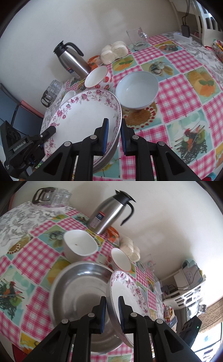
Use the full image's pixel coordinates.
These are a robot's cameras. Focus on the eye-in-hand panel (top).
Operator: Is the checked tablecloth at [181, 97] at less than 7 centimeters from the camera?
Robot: no
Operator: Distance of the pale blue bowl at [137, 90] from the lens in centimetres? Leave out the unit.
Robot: 23.4
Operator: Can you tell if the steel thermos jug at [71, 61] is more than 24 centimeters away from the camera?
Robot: yes
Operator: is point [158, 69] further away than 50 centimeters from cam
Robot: no
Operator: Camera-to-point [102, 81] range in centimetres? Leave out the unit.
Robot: 28.6
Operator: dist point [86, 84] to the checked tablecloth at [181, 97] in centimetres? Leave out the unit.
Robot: 33.8
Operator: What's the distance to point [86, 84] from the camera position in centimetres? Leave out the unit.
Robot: 33.4
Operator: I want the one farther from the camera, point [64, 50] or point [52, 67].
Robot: point [52, 67]
